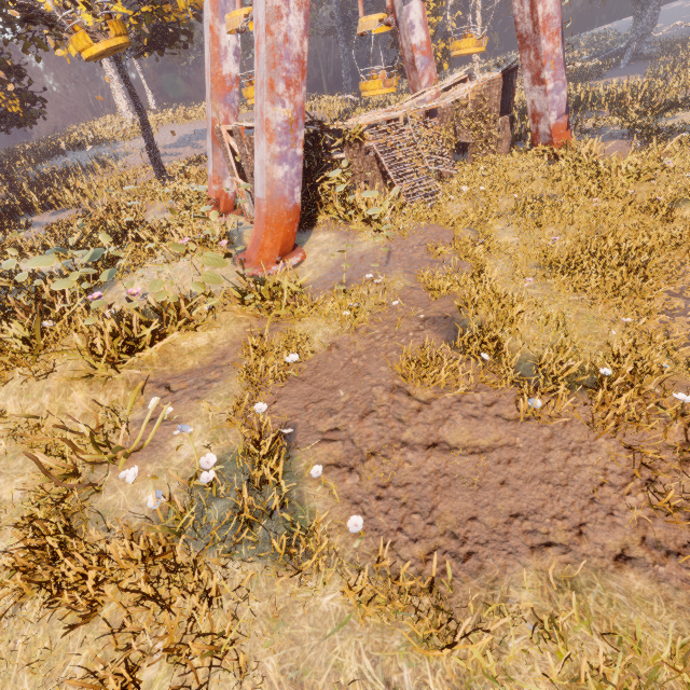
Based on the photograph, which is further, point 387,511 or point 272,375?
point 272,375

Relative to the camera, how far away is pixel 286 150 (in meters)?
10.7

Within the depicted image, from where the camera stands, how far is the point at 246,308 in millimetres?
9516

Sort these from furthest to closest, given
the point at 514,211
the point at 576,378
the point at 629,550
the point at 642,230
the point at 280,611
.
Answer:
the point at 514,211, the point at 642,230, the point at 576,378, the point at 629,550, the point at 280,611

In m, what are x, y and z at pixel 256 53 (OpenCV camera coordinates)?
(-2.64, -8.67, 10.26)

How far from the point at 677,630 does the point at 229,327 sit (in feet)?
30.3

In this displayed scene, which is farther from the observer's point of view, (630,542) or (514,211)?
(514,211)

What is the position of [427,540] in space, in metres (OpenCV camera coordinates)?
(1.02, 2.43, 4.28)

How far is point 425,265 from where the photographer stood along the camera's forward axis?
1060cm

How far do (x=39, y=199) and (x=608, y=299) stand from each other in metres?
32.9

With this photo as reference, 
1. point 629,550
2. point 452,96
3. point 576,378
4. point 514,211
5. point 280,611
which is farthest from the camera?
point 452,96

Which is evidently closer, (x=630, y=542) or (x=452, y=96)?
(x=630, y=542)

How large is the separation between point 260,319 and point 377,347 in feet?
11.4

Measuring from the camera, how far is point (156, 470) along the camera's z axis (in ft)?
17.7

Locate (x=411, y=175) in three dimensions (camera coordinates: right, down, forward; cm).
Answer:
(272, -697, 1416)

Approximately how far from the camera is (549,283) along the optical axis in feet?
29.3

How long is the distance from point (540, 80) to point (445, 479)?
17926 mm

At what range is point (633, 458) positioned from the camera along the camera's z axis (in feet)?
14.9

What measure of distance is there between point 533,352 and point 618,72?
53.7 meters

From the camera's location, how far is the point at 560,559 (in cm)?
396

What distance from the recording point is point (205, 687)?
3.31 metres

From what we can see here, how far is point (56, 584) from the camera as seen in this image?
4.32 metres

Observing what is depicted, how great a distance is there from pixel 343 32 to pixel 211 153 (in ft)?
163
